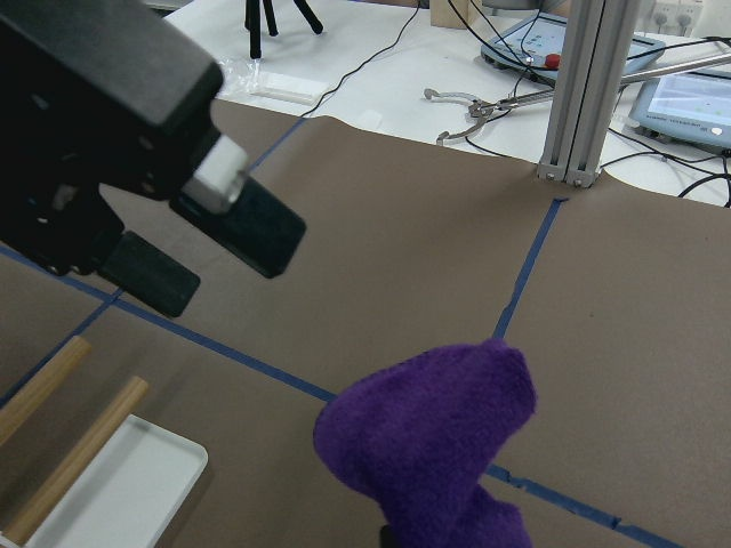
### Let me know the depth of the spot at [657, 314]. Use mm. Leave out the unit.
505

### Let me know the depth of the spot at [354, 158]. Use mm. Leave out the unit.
731

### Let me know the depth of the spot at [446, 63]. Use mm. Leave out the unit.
1114

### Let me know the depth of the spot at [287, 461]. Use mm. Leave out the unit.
439

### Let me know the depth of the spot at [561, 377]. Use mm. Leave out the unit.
468

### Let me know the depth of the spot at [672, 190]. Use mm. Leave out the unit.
779

